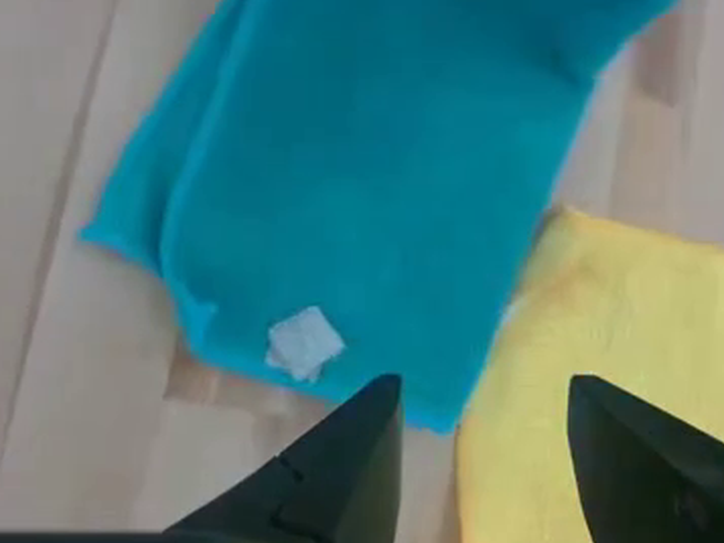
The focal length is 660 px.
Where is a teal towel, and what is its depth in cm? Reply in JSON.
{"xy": [347, 148], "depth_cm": 25.3}
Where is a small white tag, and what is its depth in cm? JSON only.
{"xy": [307, 343], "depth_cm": 23.9}
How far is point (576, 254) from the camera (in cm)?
30.0
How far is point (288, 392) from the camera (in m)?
0.246
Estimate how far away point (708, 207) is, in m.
0.339
